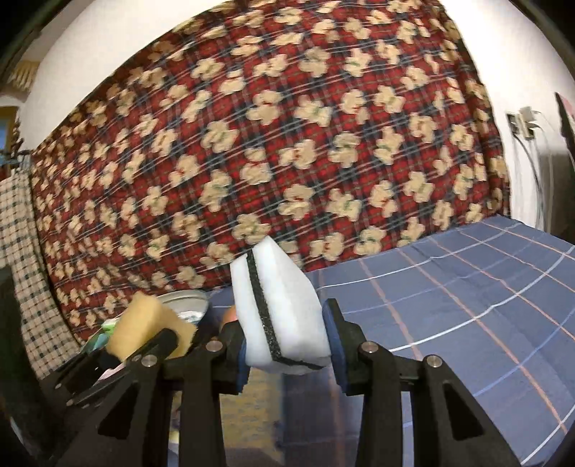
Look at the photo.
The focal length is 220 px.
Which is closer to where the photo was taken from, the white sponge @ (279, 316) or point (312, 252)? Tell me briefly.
Should be the white sponge @ (279, 316).
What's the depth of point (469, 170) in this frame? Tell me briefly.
Close to 0.398 metres.
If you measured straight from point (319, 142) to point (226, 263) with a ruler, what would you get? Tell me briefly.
About 0.330 metres apart.
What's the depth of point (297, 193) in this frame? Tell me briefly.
Around 0.439 metres.
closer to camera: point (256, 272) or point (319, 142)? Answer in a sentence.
Point (256, 272) is closer.
